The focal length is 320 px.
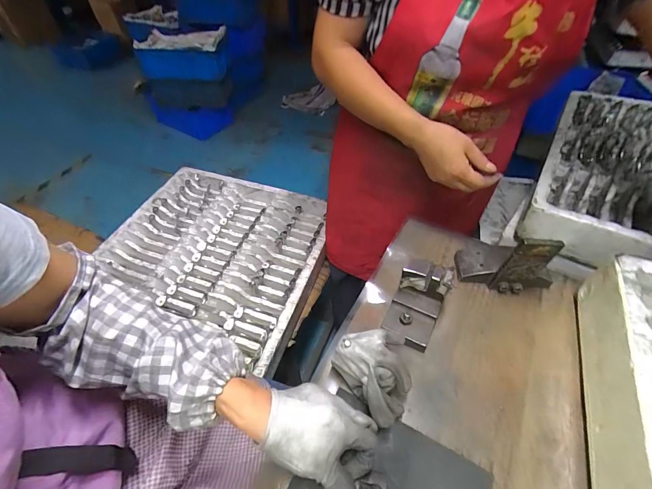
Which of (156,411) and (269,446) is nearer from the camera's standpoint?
(269,446)

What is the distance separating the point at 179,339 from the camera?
1.037 feet

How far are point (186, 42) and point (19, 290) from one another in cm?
193.8

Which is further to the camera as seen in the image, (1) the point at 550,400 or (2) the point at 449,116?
(2) the point at 449,116

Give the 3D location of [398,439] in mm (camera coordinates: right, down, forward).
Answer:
(79, 212, 347)

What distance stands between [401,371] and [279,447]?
14.7 centimetres

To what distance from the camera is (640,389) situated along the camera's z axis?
30.5 cm

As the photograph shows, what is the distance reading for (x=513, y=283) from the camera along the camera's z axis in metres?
0.47

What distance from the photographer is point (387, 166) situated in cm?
57.9

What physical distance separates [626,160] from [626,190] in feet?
0.43

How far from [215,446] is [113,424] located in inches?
5.69

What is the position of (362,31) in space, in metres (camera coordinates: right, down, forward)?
(0.059, -0.341, 0.511)

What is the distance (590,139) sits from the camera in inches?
28.46

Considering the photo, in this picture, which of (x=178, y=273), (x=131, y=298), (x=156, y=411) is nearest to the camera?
(x=131, y=298)

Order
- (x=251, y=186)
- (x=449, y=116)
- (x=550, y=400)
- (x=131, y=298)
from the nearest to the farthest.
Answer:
(x=131, y=298)
(x=550, y=400)
(x=449, y=116)
(x=251, y=186)

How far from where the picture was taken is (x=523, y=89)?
0.46m

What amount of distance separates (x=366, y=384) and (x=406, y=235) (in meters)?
0.28

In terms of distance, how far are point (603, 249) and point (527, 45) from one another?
0.36m

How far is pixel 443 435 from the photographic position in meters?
0.36

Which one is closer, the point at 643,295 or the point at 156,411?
the point at 643,295

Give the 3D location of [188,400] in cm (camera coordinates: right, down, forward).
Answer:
(-12.3, 14.0, 28.6)

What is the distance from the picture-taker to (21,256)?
0.25 meters

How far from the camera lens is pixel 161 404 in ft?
1.45
